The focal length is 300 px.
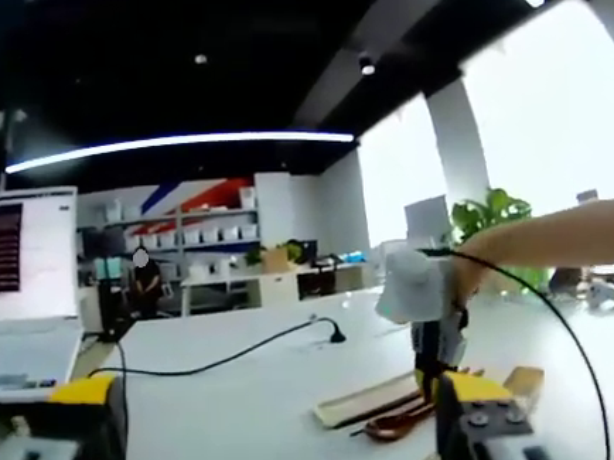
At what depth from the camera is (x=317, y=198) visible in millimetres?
5534

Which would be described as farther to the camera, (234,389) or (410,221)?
(410,221)

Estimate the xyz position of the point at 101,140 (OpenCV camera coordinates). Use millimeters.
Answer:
(-2776, -1278, 3210)

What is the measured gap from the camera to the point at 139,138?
3.23 meters

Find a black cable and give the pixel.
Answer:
(232,355)

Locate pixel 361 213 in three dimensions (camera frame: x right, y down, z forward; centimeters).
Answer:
(83.0, -26.2, 446.3)

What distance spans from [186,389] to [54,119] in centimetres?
374.5

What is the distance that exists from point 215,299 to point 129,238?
5.939 ft

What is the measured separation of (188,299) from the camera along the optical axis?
116.58 inches

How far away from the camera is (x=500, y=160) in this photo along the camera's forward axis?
2191mm

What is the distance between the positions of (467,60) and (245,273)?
314.1cm

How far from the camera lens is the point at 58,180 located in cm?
371.5

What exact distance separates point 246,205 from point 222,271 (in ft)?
7.23

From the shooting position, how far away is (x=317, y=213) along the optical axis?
17.923ft

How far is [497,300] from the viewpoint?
0.73 metres

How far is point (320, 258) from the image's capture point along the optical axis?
129.91 inches

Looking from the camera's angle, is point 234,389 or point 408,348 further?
point 408,348

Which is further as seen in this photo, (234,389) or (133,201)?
(133,201)
